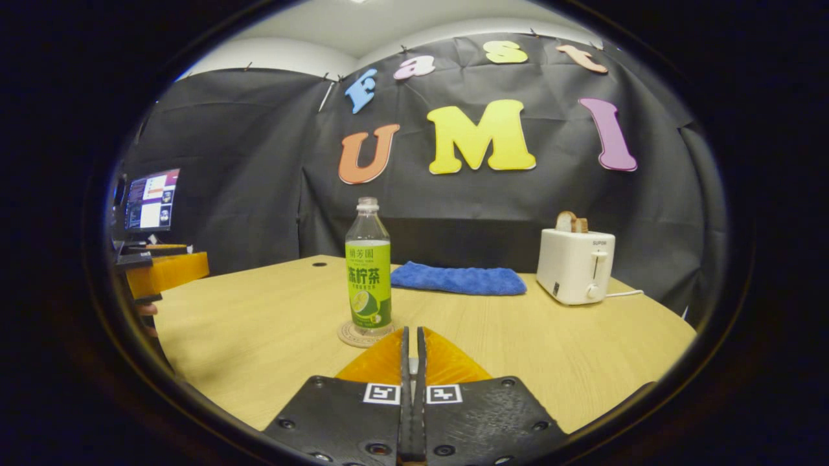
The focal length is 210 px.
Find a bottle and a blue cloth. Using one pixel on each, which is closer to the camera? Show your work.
Bottle: at (366, 237), depth ≈ 23.8 cm
Blue cloth: at (416, 276), depth ≈ 51.9 cm
Compare the depths: 23.8 < 51.9
Answer: bottle
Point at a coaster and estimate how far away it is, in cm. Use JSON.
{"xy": [350, 334], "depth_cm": 25.2}
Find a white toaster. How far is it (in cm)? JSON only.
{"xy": [577, 253], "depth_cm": 29.4}
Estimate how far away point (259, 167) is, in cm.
78.3
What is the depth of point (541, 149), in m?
0.482
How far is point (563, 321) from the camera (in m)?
0.256
